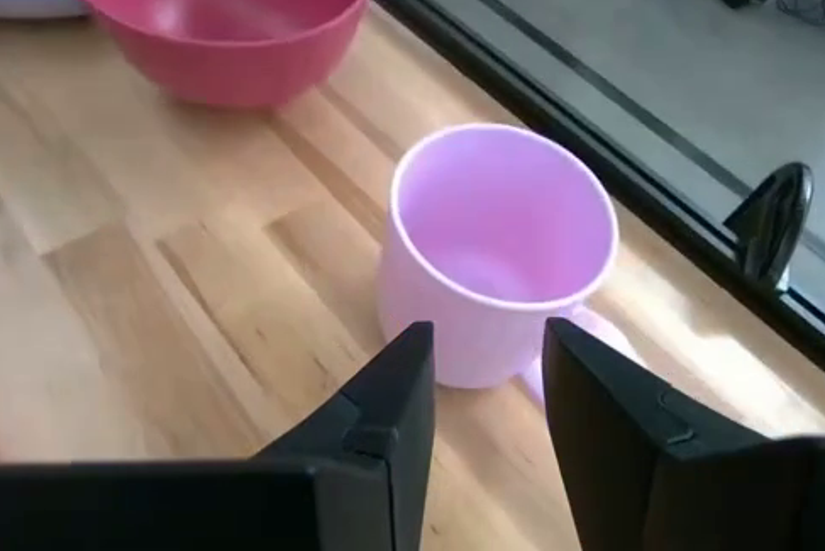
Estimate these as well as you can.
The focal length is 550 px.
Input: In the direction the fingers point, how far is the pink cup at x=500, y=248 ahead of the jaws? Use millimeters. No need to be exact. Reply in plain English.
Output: Around 156 mm forward.
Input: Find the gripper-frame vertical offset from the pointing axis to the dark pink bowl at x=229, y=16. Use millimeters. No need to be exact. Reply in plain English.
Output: I'd say 72 mm up.
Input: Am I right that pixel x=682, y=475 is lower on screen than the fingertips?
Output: Yes.
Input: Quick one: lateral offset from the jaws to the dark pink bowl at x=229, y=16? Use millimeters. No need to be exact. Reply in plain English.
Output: Just about 140 mm left.
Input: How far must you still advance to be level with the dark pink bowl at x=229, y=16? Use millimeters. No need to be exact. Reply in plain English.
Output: 277 mm from the fingertips.
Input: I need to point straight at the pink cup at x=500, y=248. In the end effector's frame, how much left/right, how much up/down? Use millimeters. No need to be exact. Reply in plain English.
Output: Move 21 mm right and 39 mm down.
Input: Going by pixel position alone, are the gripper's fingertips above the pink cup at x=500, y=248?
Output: No.
